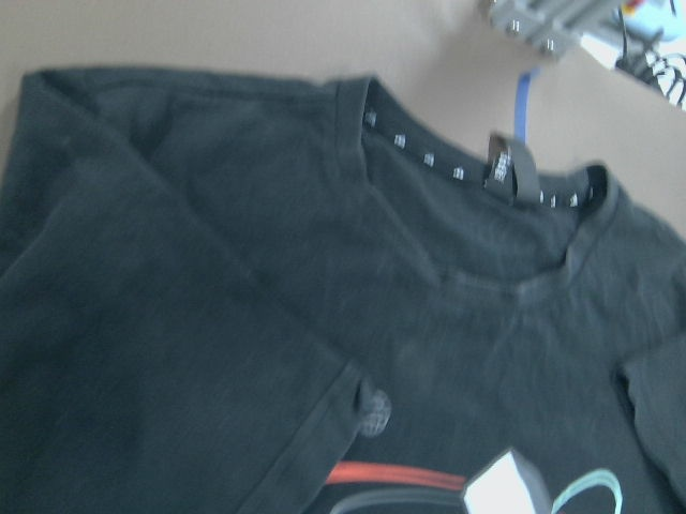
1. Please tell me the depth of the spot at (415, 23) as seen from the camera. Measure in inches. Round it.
about 12 in
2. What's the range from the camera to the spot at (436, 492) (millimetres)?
about 235 mm
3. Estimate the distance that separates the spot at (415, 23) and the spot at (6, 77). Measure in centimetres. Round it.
about 23 cm
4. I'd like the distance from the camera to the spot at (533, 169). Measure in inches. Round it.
about 12 in
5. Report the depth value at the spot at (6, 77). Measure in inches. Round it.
about 8 in
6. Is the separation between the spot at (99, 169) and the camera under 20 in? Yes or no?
yes
